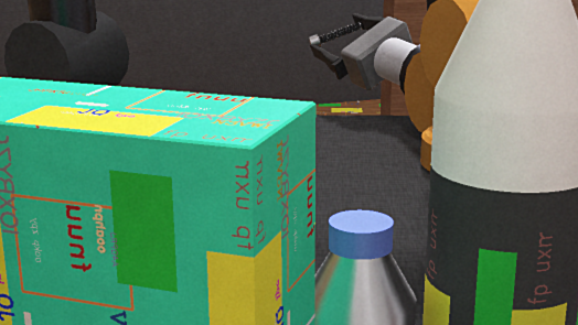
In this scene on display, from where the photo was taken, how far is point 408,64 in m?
1.038

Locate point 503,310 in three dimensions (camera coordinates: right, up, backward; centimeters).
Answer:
(9.8, -6.8, -41.5)

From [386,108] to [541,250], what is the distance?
4.444ft

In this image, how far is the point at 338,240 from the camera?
0.416 metres

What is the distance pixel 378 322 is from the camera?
16.17 inches

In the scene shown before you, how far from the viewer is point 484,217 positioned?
406 millimetres

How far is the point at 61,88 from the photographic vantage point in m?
0.356

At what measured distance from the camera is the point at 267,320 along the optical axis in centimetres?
30.7

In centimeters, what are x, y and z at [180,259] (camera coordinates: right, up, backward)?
(-3.6, -3.2, -29.9)

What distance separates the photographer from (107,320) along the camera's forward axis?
317 millimetres

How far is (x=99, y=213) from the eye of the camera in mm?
305

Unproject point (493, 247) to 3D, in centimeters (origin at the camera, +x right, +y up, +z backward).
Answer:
(9.2, -3.8, -40.8)

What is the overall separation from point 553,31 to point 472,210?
0.085 metres

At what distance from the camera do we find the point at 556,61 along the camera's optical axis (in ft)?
1.280
